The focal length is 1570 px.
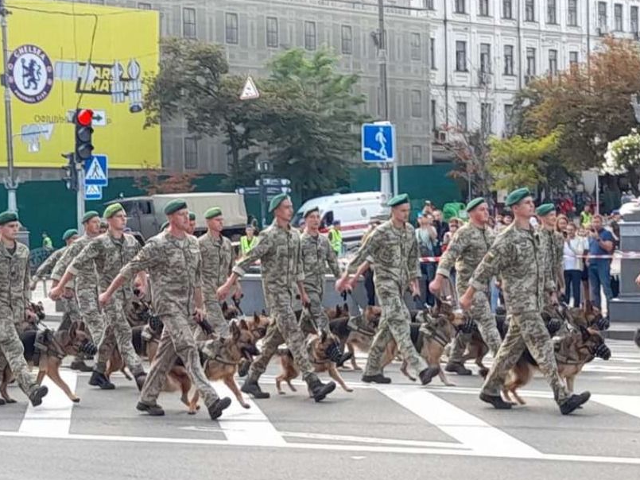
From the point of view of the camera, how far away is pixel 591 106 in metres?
64.2

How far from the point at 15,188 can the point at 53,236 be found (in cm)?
970

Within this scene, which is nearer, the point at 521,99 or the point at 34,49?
the point at 34,49

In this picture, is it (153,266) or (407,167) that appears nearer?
(153,266)

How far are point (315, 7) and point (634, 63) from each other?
14772mm

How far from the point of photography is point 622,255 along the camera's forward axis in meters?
23.6

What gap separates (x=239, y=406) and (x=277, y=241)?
1.79 meters

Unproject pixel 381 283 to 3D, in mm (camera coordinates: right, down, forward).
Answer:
(608, 430, 15597)

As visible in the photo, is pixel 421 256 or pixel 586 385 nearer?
pixel 586 385

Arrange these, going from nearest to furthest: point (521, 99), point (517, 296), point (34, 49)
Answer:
point (517, 296) < point (34, 49) < point (521, 99)

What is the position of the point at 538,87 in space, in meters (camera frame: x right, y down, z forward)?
(9.69, -6.78, 69.47)

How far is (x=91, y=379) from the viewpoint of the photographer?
16366 millimetres

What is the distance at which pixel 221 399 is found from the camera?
13.3 m

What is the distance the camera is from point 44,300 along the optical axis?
117ft

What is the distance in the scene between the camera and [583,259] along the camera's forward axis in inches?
1010

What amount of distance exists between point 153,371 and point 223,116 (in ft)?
158

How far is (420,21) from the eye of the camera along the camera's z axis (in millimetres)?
74147

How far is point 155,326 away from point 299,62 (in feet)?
168

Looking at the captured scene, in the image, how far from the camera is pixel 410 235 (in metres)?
15.8

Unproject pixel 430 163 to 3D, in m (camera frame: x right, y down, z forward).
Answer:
(5.32, -3.69, 75.48)

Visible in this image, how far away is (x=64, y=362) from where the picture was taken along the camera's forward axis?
19.4 m

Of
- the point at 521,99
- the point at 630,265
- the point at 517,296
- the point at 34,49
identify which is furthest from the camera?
the point at 521,99

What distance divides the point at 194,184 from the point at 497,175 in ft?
42.1
